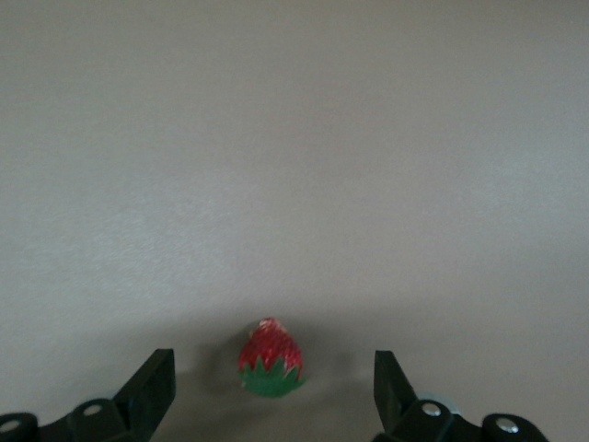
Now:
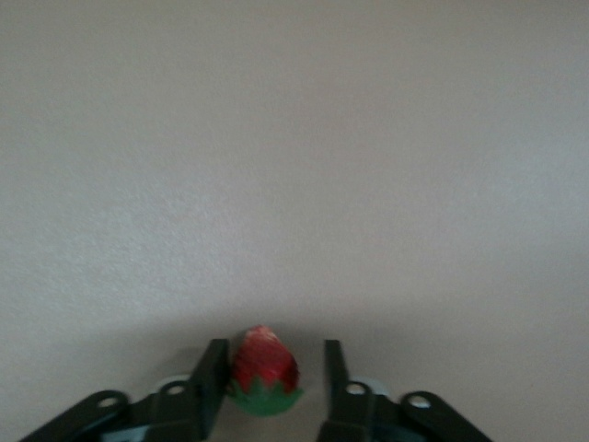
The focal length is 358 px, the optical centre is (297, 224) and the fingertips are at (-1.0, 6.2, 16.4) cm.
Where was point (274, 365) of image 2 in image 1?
[284, 352]
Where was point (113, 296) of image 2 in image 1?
[129, 291]
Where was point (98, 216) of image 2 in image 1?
[115, 219]
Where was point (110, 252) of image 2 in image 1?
[125, 251]
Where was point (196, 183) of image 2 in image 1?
[202, 188]
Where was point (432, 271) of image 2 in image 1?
[418, 269]
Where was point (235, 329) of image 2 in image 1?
[238, 321]
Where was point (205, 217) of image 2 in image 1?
[211, 219]
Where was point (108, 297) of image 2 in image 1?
[124, 292]
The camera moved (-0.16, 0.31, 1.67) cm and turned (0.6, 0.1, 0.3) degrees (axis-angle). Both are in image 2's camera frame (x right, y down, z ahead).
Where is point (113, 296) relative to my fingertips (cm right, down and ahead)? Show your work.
Same point in image 1: (129, 291)
Lens distortion: small
Corrected for the turn = (129, 291) rotated by (-0.6, -0.1, -0.3) degrees = (128, 296)
Shift in x = 128 − 113 = 15 px
Pixels from centre = 128 − 297 = -169 px
Depth = (focal length × move right − pixels from centre × move ahead) ÷ shift = (358 × (-0.16) − (-169) × 1.67) ÷ 15 = (-57.28 − (-282.23)) ÷ 15 = 224.95 ÷ 15 = 15.0 cm
Right of the camera = (x − centre x) × depth ÷ focal length = (113 − 297) × 15.0 ÷ 358 = -7.7 cm
Down from the camera = (y − centre y) × depth ÷ focal length = (296 − 224) × 15.0 ÷ 358 = 3.0 cm
Offset = (right, down, depth) − fingertips = (-7.7, 3.0, 15.0) − (-1.0, 6.2, 16.4) = (-6.7, -3.2, -1.4) cm
Would the fingertips close on that exact spot? no
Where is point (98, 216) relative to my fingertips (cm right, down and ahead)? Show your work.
Same point in image 1: (115, 219)
Lens distortion: small
Corrected for the turn = (115, 219) rotated by (-0.6, -0.1, -0.3) degrees = (114, 224)
Shift in x = 114 − 98 = 16 px
Pixels from centre = 114 − 297 = -183 px
Depth = (focal length × move right − pixels from centre × move ahead) ÷ shift = (358 × (-0.16) − (-183) × 1.67) ÷ 16 = (-57.28 − (-305.61)) ÷ 16 = 248.33 ÷ 16 = 15.5 cm
Right of the camera = (x − centre x) × depth ÷ focal length = (98 − 297) × 15.5 ÷ 358 = -8.6 cm
Down from the camera = (y − centre y) × depth ÷ focal length = (216 − 224) × 15.5 ÷ 358 = -0.3 cm
Offset = (right, down, depth) − fingertips = (-8.6, -0.3, 15.5) − (-1.0, 6.2, 16.4) = (-7.6, -6.5, -0.9) cm
Would the fingertips close on that exact spot? no
